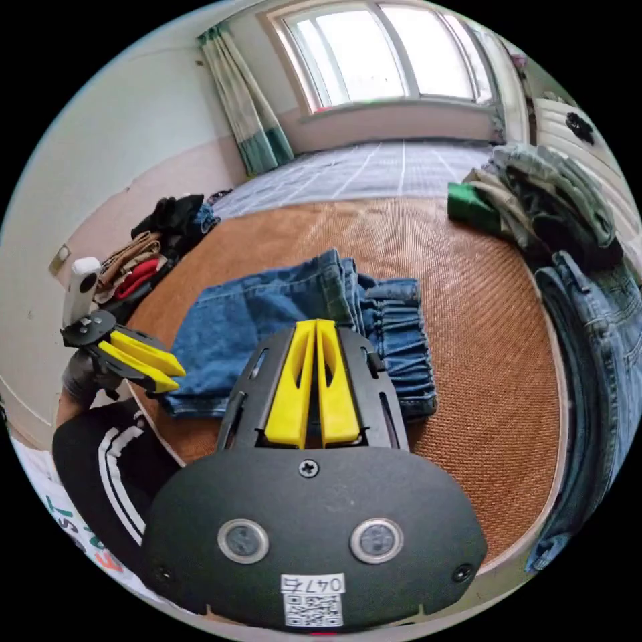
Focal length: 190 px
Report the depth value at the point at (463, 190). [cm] 29.3 cm
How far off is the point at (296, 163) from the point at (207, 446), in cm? 195.7 cm
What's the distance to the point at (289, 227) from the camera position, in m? 0.488 m
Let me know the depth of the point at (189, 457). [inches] 7.8 in
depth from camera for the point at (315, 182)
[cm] 72.6 cm
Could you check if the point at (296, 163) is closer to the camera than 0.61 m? nope
